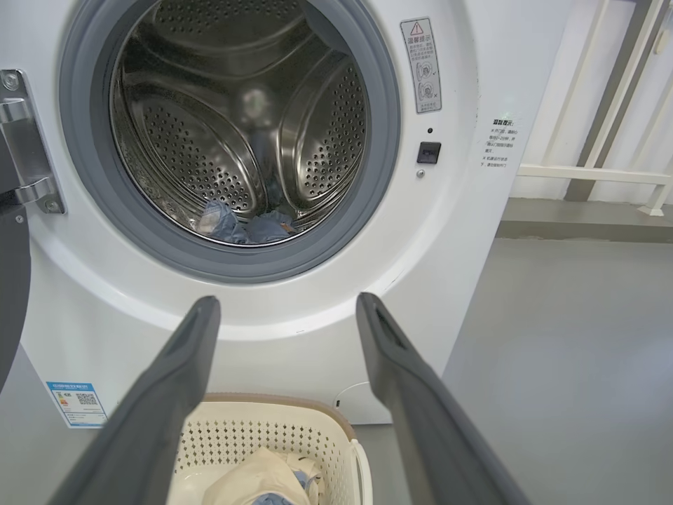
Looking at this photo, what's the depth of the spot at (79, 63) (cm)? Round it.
26 cm.

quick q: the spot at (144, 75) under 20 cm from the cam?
No.

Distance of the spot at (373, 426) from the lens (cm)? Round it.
59 cm.

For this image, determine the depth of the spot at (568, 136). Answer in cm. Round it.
133 cm.

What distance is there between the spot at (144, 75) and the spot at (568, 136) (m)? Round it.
1.41 m.

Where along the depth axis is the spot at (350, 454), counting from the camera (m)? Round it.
0.41 m.

